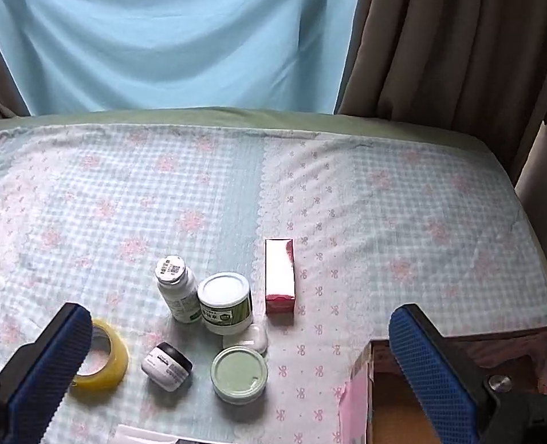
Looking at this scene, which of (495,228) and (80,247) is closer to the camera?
(80,247)

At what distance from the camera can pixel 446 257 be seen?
553 millimetres

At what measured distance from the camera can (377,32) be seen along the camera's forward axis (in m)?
0.676

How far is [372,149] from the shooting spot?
2.359 ft

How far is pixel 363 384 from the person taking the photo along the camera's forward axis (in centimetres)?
34.2

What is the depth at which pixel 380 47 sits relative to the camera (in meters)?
0.706

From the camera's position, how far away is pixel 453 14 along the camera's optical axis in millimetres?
622

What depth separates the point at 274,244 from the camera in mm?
533

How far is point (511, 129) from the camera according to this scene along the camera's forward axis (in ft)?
2.509

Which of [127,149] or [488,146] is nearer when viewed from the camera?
[127,149]

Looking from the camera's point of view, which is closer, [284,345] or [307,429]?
[307,429]

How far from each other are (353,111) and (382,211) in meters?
0.358

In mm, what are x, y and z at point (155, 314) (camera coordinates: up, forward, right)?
(-137, 477, -168)

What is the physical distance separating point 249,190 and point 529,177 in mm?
810

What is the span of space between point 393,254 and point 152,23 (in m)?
0.860

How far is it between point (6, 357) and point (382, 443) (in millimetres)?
552

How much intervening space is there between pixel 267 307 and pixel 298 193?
0.237m

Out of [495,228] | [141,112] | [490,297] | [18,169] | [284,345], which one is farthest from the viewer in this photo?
[141,112]

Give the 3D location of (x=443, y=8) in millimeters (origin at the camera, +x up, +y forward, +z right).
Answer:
(468, 617, 398)

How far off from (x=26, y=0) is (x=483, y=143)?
4.531ft

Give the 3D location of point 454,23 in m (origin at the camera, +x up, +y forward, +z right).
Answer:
(0.446, 0.639, 0.432)

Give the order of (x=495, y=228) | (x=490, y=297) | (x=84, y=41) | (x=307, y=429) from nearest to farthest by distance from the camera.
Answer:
1. (x=307, y=429)
2. (x=490, y=297)
3. (x=495, y=228)
4. (x=84, y=41)

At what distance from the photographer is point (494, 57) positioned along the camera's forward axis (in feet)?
2.274
